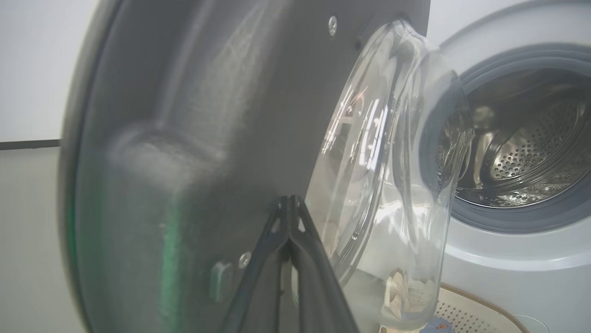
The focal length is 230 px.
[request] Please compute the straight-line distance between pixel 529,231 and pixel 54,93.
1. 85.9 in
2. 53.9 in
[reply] 2
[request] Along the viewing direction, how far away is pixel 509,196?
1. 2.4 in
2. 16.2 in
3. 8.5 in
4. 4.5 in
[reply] 2
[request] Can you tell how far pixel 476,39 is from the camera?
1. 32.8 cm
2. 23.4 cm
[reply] 1
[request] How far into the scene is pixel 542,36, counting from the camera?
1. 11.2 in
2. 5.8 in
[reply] 1
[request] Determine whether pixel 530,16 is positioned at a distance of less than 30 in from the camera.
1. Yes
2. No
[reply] 1
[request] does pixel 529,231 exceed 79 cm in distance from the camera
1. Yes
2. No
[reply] 2
